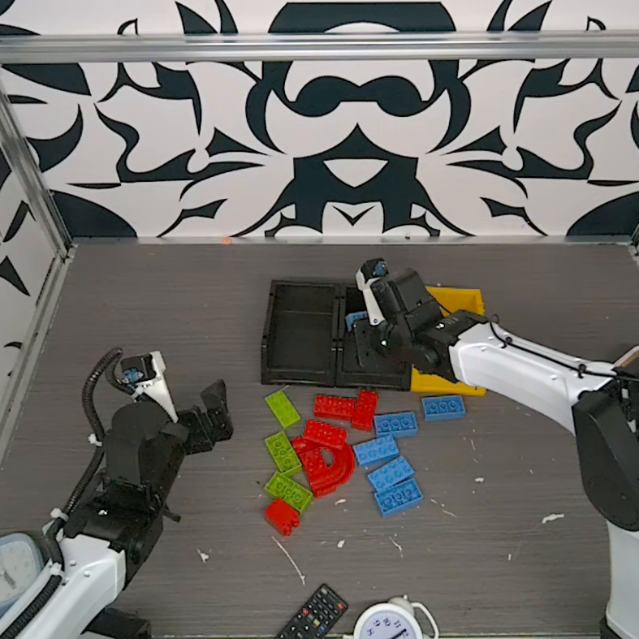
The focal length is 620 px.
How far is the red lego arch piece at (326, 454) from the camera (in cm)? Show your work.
Endpoints: (314, 421), (339, 488)
Physical span ≈ 10.5 cm
Span in the image = √((339 − 314)² + (488 − 421)²) = 72 px
Depth = focal length × physical span ÷ span in the image = 620 × 10.5 ÷ 72 = 90.4 cm
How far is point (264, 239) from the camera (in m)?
1.285
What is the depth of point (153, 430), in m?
0.636
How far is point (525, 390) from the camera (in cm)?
61.9
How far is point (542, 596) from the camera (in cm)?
82.5
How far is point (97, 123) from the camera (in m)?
1.075
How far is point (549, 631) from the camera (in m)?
0.792
